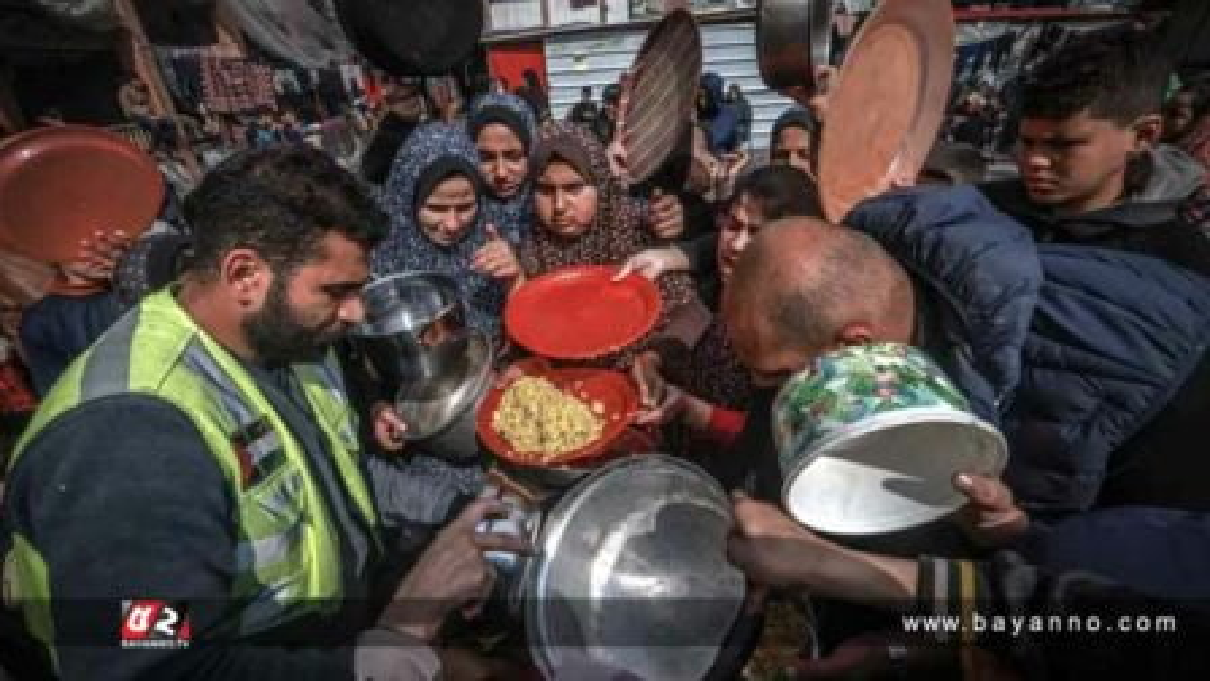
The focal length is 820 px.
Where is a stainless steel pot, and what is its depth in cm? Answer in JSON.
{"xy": [414, 333], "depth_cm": 140.1}
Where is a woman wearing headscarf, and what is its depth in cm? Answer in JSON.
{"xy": [598, 228], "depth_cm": 174.2}
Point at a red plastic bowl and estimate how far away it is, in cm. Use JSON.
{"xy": [579, 387], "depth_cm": 146.1}
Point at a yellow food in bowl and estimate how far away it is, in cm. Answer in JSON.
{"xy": [544, 420], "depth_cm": 134.2}
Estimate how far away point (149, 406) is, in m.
0.840
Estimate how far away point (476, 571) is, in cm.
97.7
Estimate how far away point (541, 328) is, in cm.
146.3
